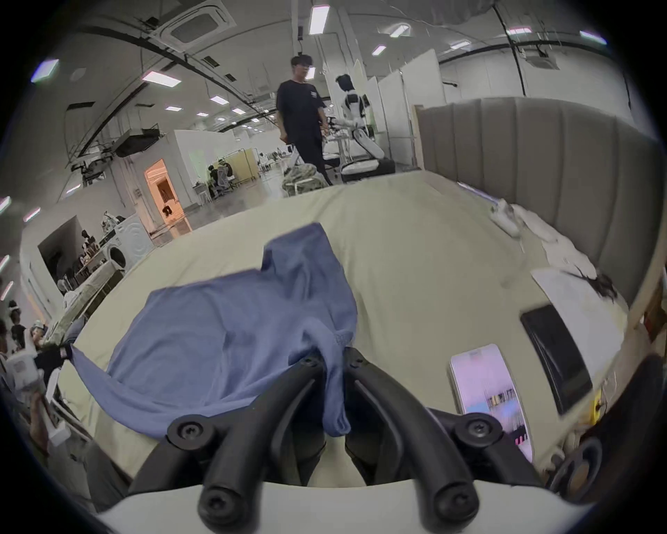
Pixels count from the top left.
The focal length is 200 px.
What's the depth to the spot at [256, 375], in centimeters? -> 21.4 cm
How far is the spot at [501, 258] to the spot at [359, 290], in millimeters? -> 286 mm
